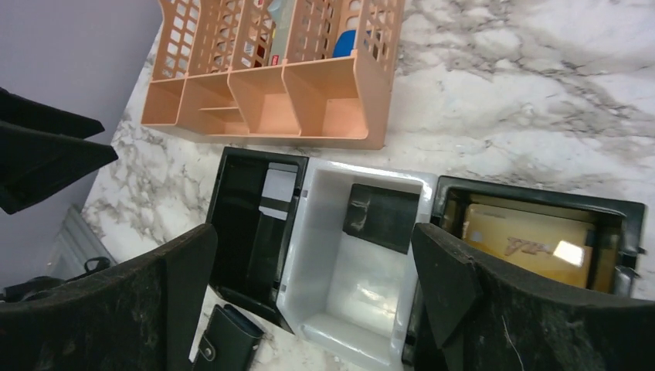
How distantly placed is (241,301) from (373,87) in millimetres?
273

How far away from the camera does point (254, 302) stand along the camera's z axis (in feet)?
1.206

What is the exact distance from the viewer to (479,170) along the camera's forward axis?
312mm

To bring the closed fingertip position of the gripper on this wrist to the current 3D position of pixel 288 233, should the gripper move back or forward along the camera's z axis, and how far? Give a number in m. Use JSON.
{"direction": "forward", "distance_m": 0.164}

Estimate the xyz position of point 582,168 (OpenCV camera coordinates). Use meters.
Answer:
(0.207, -0.016, 0.272)

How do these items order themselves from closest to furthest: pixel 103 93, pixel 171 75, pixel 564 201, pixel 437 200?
pixel 564 201, pixel 437 200, pixel 171 75, pixel 103 93

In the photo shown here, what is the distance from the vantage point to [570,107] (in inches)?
11.13

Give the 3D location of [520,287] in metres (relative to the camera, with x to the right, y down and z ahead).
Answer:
(0.043, 0.023, 0.075)

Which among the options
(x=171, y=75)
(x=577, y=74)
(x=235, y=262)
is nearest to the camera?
(x=577, y=74)

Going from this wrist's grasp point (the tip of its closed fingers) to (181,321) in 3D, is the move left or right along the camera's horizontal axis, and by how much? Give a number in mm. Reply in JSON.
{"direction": "left", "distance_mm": 43}

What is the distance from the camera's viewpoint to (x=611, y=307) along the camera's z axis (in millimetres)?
48

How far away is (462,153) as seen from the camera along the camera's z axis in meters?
0.322

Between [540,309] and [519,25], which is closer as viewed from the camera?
[540,309]

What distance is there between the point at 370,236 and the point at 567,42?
0.252 metres

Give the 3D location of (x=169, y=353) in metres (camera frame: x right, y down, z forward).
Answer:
(-0.050, 0.051, 0.103)

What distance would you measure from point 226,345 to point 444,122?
1.180 ft

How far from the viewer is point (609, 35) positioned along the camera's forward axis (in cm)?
27.7

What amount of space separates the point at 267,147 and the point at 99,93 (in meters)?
0.438

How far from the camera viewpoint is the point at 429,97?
13.69 inches

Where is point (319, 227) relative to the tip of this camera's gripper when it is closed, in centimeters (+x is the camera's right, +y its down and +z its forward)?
(-0.4, 2.1, 18.1)

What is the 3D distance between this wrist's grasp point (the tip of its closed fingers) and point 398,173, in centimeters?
13.7

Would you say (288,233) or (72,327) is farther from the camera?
(288,233)

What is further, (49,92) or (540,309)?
(49,92)

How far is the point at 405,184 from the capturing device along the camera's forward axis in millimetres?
271

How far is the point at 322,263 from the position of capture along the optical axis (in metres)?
0.346

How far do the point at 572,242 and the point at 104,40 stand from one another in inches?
30.62

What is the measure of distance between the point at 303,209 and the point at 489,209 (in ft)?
0.535
